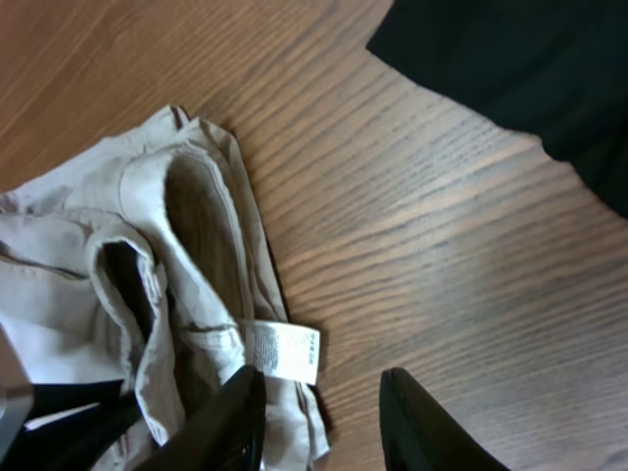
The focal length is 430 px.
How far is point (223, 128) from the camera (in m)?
0.283
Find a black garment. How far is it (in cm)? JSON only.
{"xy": [607, 76], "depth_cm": 18.7}
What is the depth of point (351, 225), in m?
0.257
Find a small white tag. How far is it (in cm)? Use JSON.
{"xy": [281, 344], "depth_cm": 27.2}
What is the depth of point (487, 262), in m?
0.229
